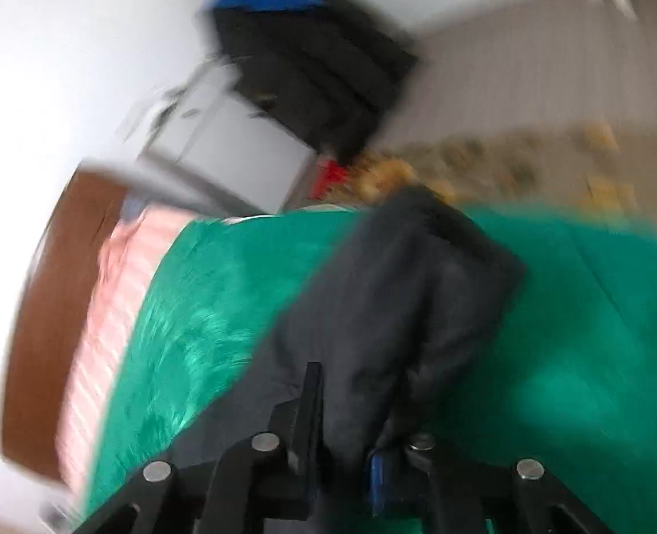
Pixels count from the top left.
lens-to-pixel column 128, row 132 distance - 1.597 metres.
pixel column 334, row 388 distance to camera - 0.088 metres.
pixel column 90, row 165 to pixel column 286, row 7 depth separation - 0.409 metres.
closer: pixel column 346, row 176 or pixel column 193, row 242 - Pixel column 193, row 242.
